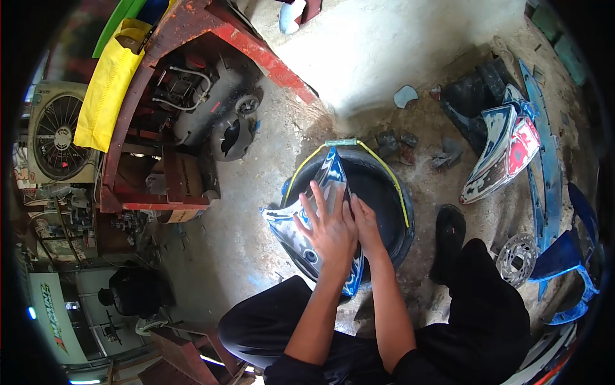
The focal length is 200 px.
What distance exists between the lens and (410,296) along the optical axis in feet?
1.943

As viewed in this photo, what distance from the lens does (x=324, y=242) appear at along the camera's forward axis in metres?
0.364

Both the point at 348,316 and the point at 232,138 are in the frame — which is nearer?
the point at 348,316

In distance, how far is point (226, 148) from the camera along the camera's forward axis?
3.109 ft

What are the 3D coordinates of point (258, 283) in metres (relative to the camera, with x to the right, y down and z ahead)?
(-0.262, 0.421, 0.901)

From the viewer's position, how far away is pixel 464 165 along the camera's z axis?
50.7 centimetres

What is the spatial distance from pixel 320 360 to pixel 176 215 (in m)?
0.928

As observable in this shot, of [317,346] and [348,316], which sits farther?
[348,316]

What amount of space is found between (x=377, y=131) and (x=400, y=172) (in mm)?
164

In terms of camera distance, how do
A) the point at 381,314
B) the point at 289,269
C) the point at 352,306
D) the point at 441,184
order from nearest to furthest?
the point at 381,314 < the point at 441,184 < the point at 352,306 < the point at 289,269

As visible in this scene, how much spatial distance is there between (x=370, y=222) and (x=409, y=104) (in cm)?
47.2

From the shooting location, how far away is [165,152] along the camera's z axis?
0.789 metres

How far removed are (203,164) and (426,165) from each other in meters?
1.110

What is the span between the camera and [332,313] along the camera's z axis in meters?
0.309

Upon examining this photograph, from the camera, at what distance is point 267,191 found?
858 mm

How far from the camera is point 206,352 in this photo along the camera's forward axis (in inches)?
45.04

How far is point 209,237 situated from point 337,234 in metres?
0.967

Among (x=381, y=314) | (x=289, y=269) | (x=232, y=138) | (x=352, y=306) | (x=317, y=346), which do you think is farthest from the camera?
(x=232, y=138)

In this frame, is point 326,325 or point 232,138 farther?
point 232,138

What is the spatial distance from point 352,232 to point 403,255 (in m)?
0.134

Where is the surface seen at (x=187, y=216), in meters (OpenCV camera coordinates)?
(-0.670, 0.095, 0.917)

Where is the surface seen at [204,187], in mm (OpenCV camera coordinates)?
(-613, -64, 1020)

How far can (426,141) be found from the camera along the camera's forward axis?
1.840ft
